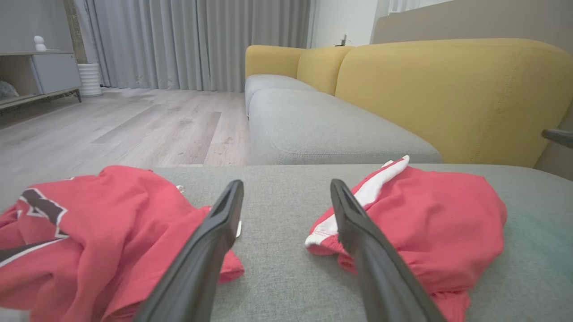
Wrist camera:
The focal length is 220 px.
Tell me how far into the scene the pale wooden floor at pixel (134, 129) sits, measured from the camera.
1570 mm

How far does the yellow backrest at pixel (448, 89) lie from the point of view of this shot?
696 mm

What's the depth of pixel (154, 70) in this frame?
3024 mm

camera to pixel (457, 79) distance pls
667 mm

